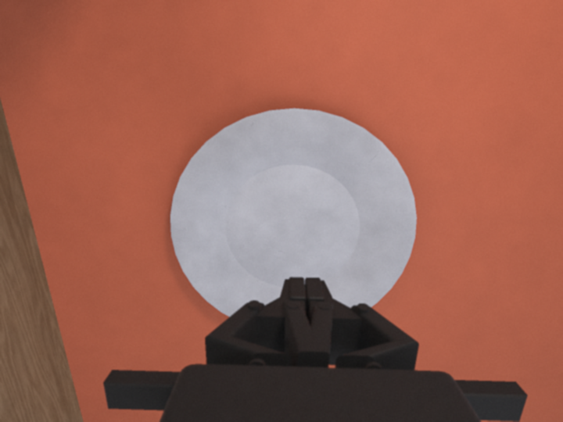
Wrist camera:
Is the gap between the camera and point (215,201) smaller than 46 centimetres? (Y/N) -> Y
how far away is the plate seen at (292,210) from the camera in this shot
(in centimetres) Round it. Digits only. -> 29
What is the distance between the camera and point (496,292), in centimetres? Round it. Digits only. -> 32
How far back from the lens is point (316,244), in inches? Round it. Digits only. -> 12
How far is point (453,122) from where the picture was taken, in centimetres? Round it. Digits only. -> 26
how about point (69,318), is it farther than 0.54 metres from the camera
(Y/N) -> N
